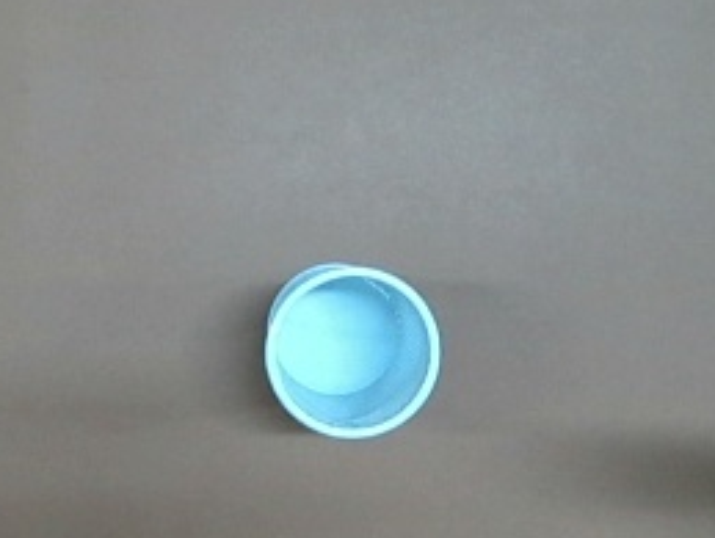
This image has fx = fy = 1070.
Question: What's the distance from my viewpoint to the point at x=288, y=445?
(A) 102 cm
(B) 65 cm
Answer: B

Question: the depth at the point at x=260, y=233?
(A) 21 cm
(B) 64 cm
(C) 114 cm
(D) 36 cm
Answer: B

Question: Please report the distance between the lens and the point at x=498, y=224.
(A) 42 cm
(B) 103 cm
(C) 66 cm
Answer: C

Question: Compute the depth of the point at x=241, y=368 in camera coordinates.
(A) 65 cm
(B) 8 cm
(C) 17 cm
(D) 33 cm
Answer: A

